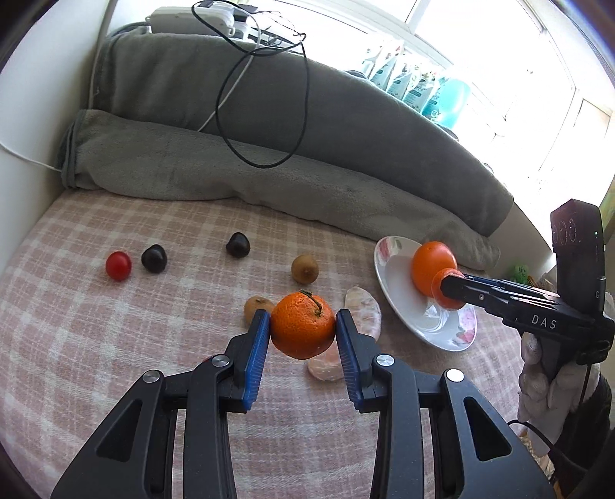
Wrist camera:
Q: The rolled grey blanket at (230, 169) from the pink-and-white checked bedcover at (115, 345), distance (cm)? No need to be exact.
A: 21 centimeters
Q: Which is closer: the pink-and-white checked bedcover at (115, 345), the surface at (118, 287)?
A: The closer one is the pink-and-white checked bedcover at (115, 345).
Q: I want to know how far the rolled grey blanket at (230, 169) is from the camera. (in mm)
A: About 249 millimeters.
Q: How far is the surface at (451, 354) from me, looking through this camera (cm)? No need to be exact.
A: Roughly 24 centimeters from the viewpoint.
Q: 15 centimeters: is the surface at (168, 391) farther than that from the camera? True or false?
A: false
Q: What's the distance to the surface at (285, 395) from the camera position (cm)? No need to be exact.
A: I'd say 15 centimeters.
